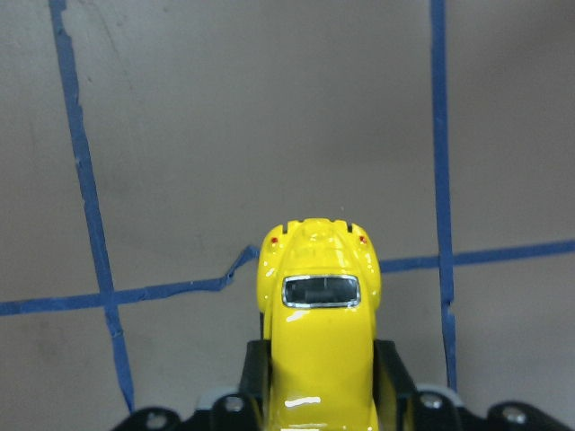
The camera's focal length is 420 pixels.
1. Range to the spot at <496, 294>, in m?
0.301 m.
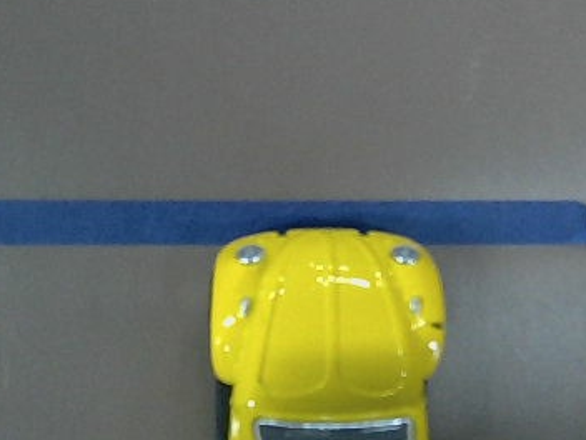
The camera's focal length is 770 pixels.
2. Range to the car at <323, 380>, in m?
0.141 m.
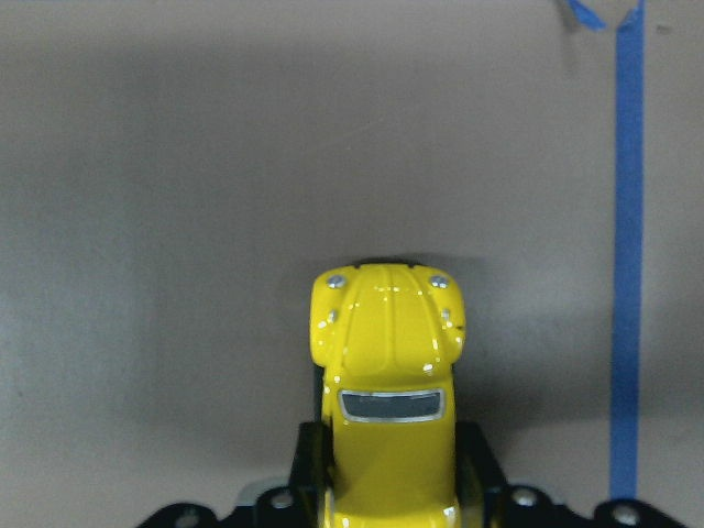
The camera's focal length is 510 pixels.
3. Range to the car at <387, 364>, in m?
0.141 m.
